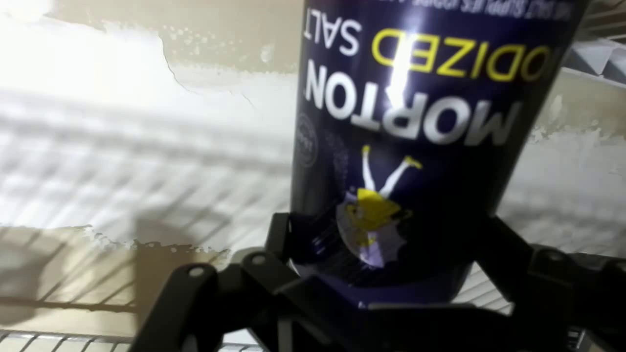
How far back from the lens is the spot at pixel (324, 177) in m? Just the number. 0.110
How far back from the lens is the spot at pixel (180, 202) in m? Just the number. 0.367
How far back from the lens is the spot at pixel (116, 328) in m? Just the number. 0.388
